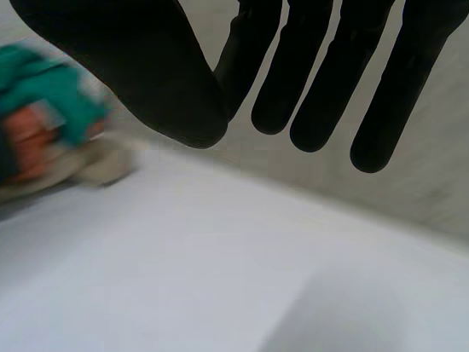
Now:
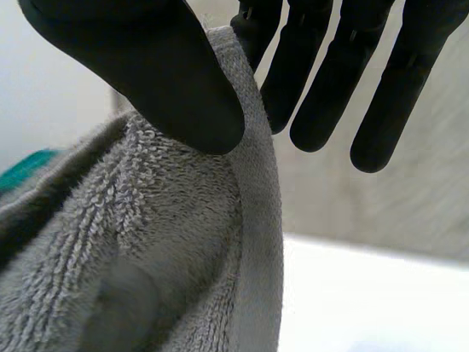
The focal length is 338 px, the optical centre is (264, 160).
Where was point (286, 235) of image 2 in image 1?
[258, 180]
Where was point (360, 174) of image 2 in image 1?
[344, 128]
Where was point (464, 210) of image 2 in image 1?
[439, 180]
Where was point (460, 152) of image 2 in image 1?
[449, 120]
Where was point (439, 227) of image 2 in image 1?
[411, 194]
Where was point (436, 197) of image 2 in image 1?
[414, 163]
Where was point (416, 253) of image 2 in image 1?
[383, 216]
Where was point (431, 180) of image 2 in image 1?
[413, 145]
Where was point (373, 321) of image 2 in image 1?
[329, 268]
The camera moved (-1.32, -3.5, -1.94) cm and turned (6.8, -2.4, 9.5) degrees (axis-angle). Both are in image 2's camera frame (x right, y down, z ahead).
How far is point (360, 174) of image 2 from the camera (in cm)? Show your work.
In image 1: (344, 128)
Lens distortion: small
Without the rotation = (344, 128) rotated by (-6.8, 2.4, -9.5) degrees = (355, 154)
Shift in y = 154 - 174 = -20 px
Pixels from centre = 154 - 160 = -6 px
Depth = (focal length * move down - pixels from centre * move ahead) / shift = (338 * (-3.5) - (-6) * (-1.94)) / (-20) = (-1183 - 11.64) / (-20) = -1194.64 / (-20) = 59.7 cm
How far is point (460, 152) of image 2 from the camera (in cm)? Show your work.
In image 1: (449, 120)
Lens distortion: small
Without the rotation = (449, 120) rotated by (-6.8, 2.4, -9.5) degrees = (459, 128)
Shift in y = 128 - 152 = -24 px
Pixels from centre = 128 - 160 = -32 px
Depth = (focal length * move down - pixels from centre * move ahead) / shift = (338 * (-3.5) - (-32) * (-1.94)) / (-24) = (-1183 - 62.08) / (-24) = -1245.08 / (-24) = 51.9 cm
